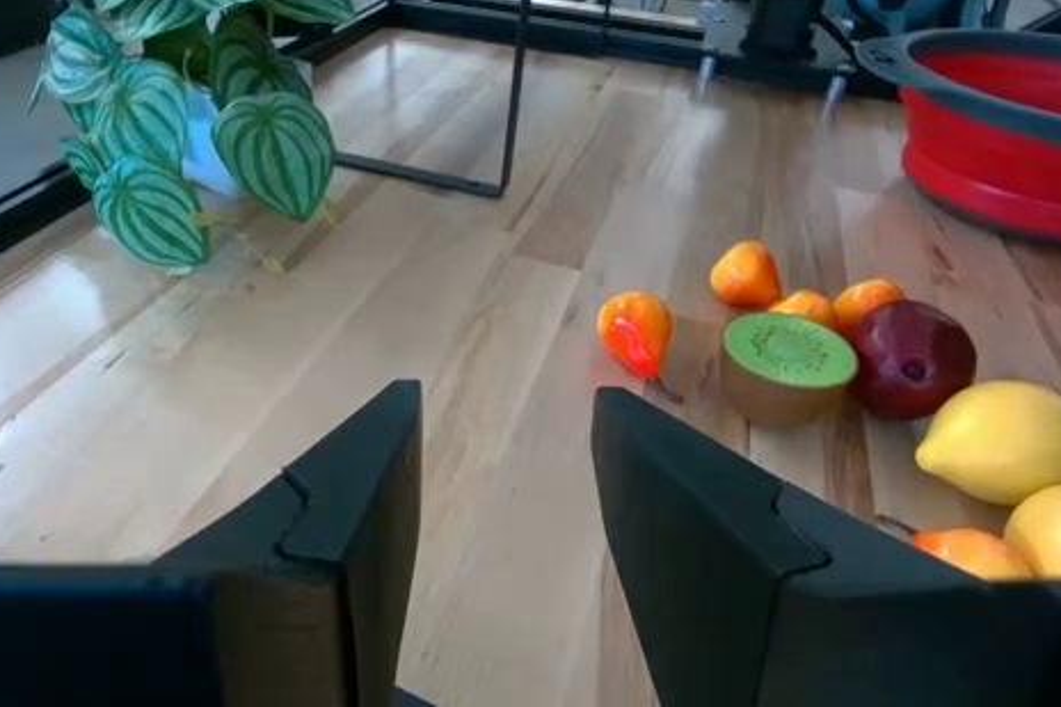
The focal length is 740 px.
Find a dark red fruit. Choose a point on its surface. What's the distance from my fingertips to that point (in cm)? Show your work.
Where the fingertips would meet: pixel (513, 431), depth ≈ 11.0 cm
Dark red fruit: pixel (913, 348), depth ≈ 28.4 cm
Ahead = object depth - fingertip depth = 28.4 - 11.0 = 17.4 cm
Right of the fingertips ≈ 17.1 cm
Down from the fingertips ≈ -0.1 cm
Distance = √(ahead² + right² + down²) = √(17.4² + 17.1² + (-0.1)²) = 24.4 cm
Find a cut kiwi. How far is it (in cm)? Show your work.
Location: (787, 374)
Edges: (721, 370), (856, 370)
Size in pixels = 856 - 721 = 135 px
True size ≈ 4.9 cm
Depth = focal length × true size / size in pixels = 740 × 4.9 / 135 = 26.9 cm
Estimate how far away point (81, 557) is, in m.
0.235
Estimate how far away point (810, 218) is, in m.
0.452
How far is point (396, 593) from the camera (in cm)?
8.6
